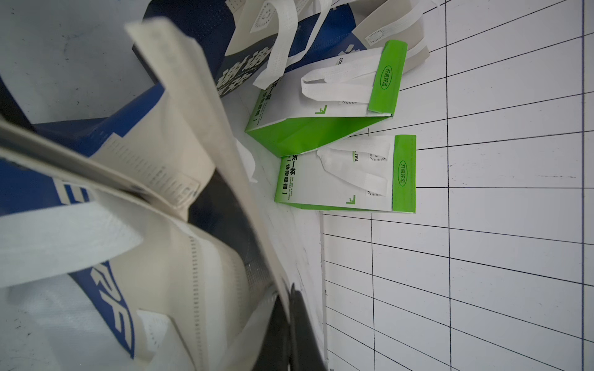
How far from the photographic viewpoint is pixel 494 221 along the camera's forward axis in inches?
14.81

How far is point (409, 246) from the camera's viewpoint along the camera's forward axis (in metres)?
0.472

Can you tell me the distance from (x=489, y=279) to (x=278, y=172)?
45.2cm

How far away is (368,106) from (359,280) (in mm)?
449

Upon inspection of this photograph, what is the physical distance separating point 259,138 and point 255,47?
209mm

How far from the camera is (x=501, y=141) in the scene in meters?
0.366

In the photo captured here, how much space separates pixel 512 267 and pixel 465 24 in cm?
42.6

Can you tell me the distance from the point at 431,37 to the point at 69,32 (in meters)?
0.602

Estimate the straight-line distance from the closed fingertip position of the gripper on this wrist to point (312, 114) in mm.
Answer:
264

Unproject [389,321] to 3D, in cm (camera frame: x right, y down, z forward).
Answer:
(24.6, 30.9, 50.6)

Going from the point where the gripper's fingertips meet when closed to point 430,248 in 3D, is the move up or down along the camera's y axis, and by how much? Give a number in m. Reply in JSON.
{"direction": "down", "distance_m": 0.076}

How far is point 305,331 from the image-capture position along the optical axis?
68 mm

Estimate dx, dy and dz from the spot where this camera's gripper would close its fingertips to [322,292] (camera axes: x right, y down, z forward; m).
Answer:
(0.099, 0.245, 0.518)

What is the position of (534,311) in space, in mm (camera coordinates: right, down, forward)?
(411, 196, 347)

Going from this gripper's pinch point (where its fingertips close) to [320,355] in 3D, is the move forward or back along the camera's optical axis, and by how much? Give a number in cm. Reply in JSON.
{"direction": "back", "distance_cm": 3.4}

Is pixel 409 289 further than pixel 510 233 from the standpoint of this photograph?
Yes

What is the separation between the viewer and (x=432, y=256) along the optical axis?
1.452 feet

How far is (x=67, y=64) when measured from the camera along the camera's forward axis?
24.3cm

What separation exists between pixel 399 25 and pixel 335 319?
669 mm

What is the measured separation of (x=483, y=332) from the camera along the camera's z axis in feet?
1.280

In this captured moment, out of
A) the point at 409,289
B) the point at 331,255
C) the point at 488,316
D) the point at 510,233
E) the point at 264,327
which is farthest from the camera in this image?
the point at 331,255

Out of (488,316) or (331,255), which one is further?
(331,255)

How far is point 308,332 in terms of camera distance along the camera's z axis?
2.68 inches

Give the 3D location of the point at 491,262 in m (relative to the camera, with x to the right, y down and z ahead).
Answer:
(0.374, 0.132, 0.380)

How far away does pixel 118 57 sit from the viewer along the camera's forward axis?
278 mm

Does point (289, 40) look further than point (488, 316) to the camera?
No

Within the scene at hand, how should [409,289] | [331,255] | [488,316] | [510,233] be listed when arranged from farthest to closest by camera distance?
[331,255]
[409,289]
[488,316]
[510,233]
